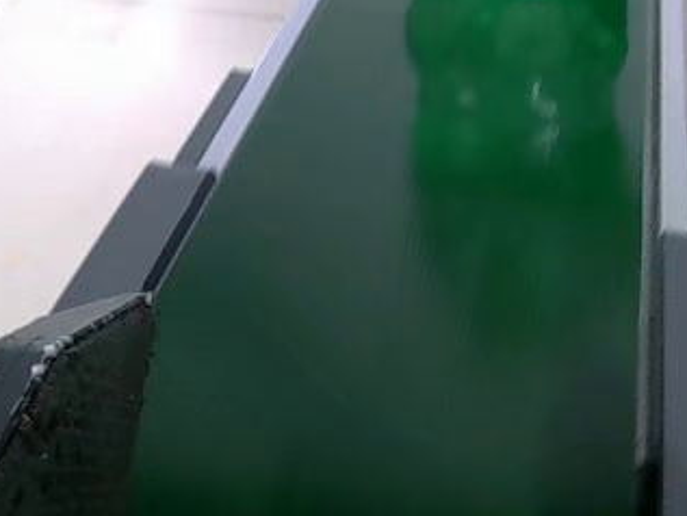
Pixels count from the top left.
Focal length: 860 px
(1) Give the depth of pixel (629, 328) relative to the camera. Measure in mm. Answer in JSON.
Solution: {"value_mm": 142}
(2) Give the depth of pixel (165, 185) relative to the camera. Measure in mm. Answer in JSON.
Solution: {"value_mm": 178}
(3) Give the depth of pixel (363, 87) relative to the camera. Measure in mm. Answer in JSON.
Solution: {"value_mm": 204}
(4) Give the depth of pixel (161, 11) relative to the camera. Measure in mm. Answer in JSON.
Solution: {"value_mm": 377}
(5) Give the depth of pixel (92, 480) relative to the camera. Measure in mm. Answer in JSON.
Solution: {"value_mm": 79}
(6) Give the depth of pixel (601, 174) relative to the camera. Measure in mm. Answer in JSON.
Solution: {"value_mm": 172}
